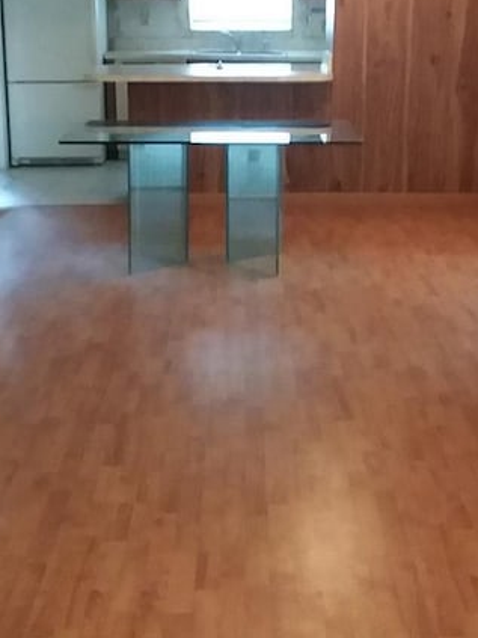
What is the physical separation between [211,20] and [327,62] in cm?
211

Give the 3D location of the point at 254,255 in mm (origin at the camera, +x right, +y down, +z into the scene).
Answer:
(85, -358, 5688)

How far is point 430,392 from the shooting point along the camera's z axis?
12.9 ft

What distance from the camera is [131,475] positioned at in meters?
3.30

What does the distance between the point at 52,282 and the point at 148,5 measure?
14.1 ft

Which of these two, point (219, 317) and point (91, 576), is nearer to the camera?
point (91, 576)

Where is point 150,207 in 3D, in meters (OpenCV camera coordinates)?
(-0.48, -0.61, 5.49)

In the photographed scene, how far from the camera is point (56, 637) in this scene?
8.23 ft

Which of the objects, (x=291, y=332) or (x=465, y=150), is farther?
(x=465, y=150)

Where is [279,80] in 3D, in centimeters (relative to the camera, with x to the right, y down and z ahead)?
(28, -162, 681)

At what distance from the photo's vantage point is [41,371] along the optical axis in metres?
4.15

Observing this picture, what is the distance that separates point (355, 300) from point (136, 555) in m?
2.46

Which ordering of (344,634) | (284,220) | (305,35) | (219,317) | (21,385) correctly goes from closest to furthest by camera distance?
(344,634) → (21,385) → (219,317) → (284,220) → (305,35)

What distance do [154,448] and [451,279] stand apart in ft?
8.09

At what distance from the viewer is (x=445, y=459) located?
3.40 meters

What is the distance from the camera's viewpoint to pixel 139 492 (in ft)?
10.5

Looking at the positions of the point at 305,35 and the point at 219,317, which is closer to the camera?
the point at 219,317

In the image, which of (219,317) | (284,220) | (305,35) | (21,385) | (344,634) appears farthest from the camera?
(305,35)

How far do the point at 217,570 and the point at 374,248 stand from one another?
3557 mm

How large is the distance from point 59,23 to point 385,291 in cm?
448

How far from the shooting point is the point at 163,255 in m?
5.58

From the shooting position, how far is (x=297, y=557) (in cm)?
284

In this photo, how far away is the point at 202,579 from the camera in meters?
2.74
